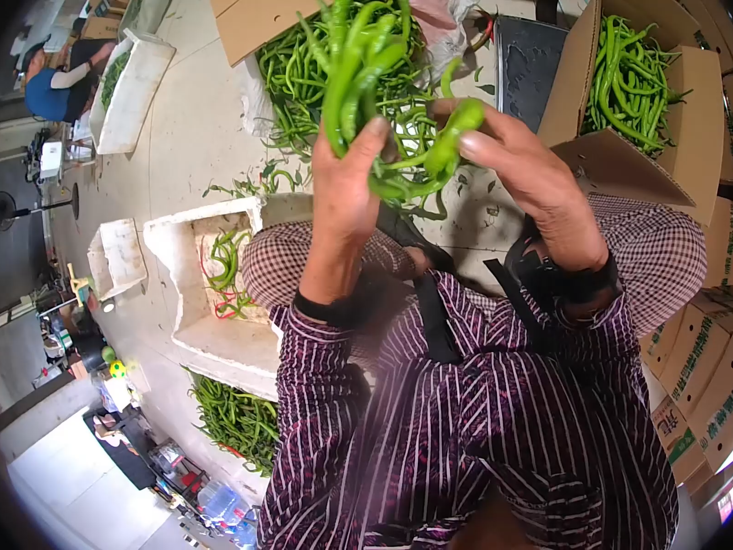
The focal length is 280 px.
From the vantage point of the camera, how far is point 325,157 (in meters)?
0.229

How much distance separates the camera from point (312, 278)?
271 millimetres

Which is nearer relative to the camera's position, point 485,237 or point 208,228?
point 485,237

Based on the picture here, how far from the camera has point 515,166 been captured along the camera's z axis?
16.6cm

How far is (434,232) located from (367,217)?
464 millimetres

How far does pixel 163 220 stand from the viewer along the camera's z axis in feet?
2.232

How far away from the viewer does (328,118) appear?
198mm

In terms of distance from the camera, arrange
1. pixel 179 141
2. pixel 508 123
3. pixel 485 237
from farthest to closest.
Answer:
pixel 179 141, pixel 485 237, pixel 508 123

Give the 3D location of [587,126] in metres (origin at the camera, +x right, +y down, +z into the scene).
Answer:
(0.316, -0.210, 0.266)

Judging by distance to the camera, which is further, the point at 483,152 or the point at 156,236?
the point at 156,236

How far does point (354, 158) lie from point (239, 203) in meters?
0.417

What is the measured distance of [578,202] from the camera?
0.573 ft

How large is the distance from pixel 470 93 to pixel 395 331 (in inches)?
22.99

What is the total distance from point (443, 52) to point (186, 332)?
1.157 metres

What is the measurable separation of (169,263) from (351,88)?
0.974m

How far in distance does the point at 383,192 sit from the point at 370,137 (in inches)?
2.12

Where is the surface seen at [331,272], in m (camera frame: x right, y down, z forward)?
(-0.033, -0.003, 0.268)

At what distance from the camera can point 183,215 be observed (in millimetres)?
624

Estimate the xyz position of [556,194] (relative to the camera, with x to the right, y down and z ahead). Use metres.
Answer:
(0.143, -0.059, 0.172)

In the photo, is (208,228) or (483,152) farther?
(208,228)

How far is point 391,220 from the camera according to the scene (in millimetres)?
622

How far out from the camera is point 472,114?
0.541 feet

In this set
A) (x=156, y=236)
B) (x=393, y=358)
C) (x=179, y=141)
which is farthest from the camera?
(x=179, y=141)
